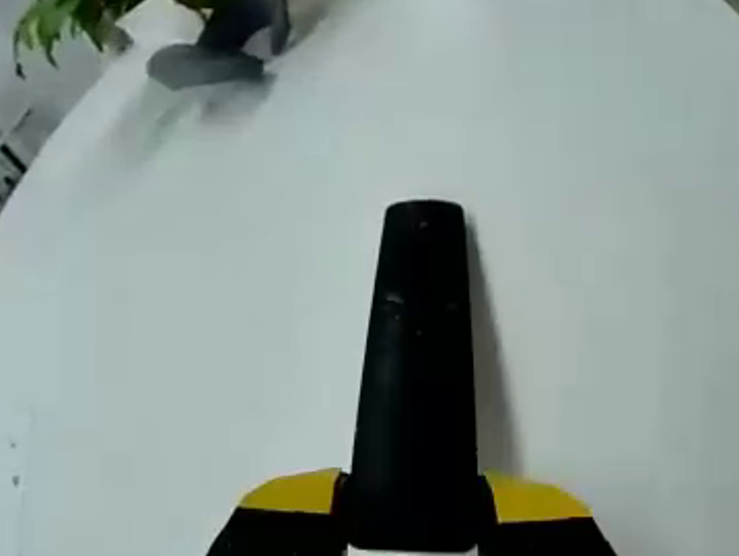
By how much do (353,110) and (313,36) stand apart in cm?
17.8

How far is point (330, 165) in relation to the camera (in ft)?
0.902

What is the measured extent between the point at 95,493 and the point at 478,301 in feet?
0.844

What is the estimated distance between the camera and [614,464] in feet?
0.431

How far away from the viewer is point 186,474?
0.196 meters

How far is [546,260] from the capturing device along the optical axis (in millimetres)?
185

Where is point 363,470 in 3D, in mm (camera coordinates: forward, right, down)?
(120, -3, 57)

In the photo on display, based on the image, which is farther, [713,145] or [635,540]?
[713,145]

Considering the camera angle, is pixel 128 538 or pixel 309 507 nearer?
pixel 309 507

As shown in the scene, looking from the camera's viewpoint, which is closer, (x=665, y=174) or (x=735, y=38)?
(x=665, y=174)

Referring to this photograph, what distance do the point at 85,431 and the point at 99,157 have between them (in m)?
0.386

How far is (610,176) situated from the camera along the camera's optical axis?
0.637 feet

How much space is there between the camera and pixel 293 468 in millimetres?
179

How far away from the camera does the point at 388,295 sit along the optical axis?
0.524 feet

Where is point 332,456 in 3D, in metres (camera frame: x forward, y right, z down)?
(0.176, -0.017, 0.076)

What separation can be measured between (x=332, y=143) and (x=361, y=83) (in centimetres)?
7.1

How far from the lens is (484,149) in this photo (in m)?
0.234
